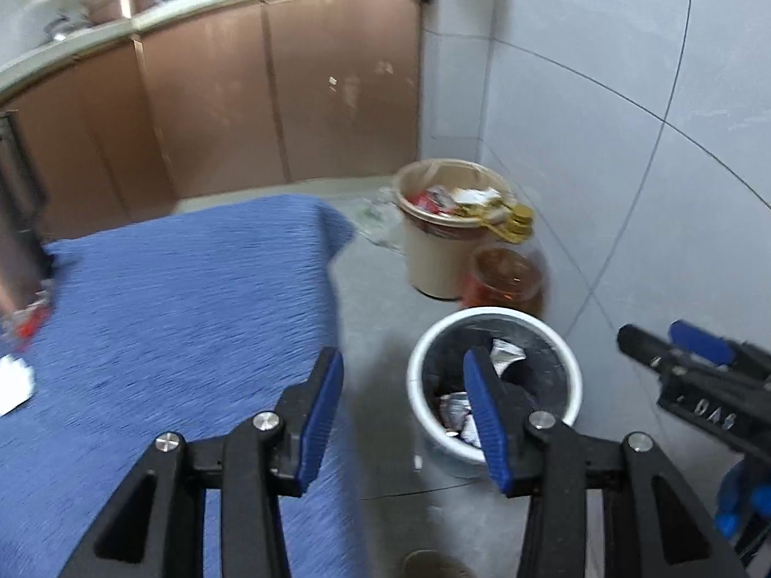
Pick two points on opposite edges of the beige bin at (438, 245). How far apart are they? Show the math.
Actual size ≈ 19.8 cm
Opposite edges: (397, 198), (480, 244)
Apparent size = √((480 - 397)² + (244 - 198)²) = 95 px
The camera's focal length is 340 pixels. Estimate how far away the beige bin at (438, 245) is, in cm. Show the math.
Distance = focal length × actual size / apparent size = 340 × 19.8 / 95 = 70.9 cm
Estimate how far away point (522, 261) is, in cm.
67.5
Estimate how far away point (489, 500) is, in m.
0.516
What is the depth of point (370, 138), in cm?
107.0
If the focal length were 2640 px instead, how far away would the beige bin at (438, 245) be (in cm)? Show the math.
Distance = focal length × actual size / apparent size = 2640 × 19.8 / 95 = 550.2 cm
